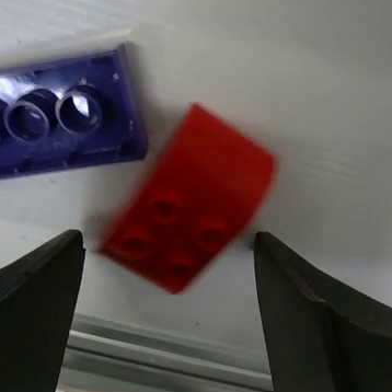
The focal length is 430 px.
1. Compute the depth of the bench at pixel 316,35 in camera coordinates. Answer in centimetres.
11.4
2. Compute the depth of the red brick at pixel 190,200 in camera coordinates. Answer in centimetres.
13.0
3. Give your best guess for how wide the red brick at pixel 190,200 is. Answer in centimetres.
3.4
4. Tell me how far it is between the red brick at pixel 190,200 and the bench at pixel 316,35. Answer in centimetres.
5.8
